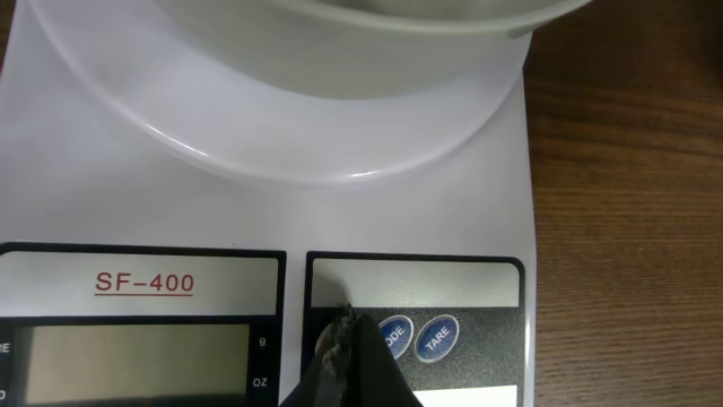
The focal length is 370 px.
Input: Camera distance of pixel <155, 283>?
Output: 0.093 meters.
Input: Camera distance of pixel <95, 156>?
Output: 0.093 meters.
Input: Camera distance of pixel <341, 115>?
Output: 0.095 meters.
